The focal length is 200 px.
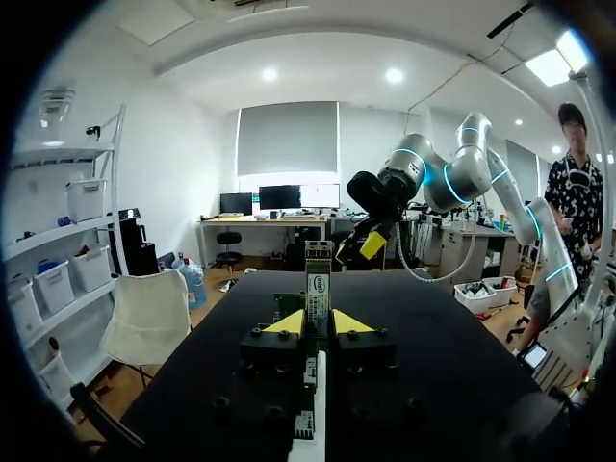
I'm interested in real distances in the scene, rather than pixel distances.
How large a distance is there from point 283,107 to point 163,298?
3096 mm

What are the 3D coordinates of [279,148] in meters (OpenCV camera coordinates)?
(-0.586, -1.346, 2.902)

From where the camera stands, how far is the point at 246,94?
231.5 cm

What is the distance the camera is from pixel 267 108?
9.110 feet

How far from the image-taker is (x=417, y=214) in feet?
8.086

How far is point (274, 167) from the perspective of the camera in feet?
9.742

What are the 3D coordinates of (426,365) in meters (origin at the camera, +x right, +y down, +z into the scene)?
(0.196, 0.233, 0.270)

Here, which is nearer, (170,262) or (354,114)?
(170,262)

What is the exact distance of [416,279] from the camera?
2.090 feet

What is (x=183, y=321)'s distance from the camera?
83.4 cm

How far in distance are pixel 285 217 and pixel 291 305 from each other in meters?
2.503

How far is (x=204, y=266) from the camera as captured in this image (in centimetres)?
264.6

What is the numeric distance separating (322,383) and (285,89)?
310.0 cm

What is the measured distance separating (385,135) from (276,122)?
5.643ft

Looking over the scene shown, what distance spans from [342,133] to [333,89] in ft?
2.357

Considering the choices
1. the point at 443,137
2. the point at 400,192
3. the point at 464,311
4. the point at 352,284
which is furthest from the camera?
the point at 443,137

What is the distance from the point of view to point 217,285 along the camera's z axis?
2178 mm

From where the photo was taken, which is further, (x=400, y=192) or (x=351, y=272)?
(x=351, y=272)

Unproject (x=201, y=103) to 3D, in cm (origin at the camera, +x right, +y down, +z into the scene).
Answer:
(-171.1, -195.4, 215.7)

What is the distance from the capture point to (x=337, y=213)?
9.133ft

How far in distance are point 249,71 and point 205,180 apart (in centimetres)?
168.9

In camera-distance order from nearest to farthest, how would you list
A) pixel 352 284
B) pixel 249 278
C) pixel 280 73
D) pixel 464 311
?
1. pixel 464 311
2. pixel 352 284
3. pixel 249 278
4. pixel 280 73

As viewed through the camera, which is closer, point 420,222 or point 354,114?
point 420,222
